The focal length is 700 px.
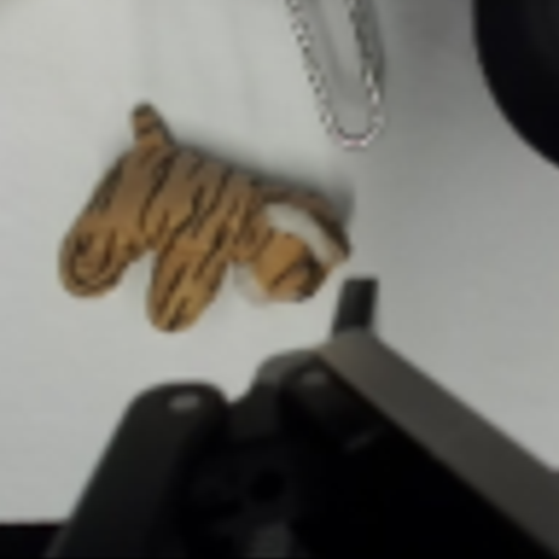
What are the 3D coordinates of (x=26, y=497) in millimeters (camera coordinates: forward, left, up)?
(539, 164, -144)

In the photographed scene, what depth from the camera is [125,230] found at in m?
0.364

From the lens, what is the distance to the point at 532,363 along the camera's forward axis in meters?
0.434

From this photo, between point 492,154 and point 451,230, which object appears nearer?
point 492,154

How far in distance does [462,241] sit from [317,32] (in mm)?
145

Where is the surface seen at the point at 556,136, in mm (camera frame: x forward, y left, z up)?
(323, -134, 69)

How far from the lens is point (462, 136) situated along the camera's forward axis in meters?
0.374

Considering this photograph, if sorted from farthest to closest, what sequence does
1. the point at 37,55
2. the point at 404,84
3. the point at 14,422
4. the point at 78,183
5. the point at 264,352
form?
the point at 14,422 > the point at 264,352 > the point at 78,183 > the point at 37,55 > the point at 404,84

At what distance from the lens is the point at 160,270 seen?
370mm

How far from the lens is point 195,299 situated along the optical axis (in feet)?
1.226

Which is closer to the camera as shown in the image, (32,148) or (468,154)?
(468,154)

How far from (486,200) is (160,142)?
181mm

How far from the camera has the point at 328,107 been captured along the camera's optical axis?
1.124 ft

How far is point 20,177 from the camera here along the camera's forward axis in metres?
0.428

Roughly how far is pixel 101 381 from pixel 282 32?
25.1 cm

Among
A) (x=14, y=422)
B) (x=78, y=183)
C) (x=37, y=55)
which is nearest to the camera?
(x=37, y=55)

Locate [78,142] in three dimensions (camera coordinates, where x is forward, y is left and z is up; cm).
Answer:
(41.2, 10.8, 7.7)

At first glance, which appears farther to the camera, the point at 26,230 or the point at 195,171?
the point at 26,230

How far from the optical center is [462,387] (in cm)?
44.8

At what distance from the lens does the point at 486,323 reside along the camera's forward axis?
425mm

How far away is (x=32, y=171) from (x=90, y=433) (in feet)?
0.591

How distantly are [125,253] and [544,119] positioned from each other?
0.219 metres
